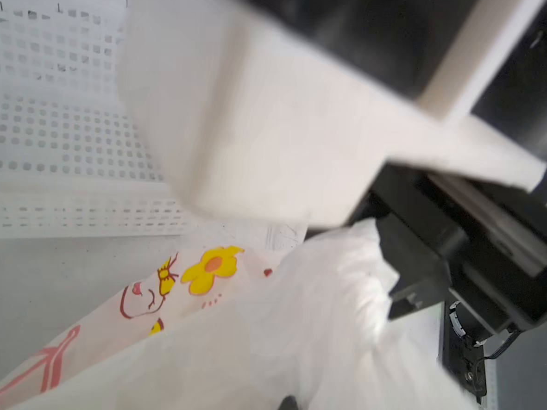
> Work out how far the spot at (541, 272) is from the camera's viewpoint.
73 millimetres
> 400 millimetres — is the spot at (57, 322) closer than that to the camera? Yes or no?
yes
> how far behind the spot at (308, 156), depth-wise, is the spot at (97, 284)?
257 millimetres
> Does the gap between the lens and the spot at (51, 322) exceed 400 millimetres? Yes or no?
no
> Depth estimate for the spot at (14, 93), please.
401 millimetres
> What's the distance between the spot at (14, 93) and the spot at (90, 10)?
118 millimetres
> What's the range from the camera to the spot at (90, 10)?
397 millimetres
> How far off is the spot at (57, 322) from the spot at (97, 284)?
39 millimetres
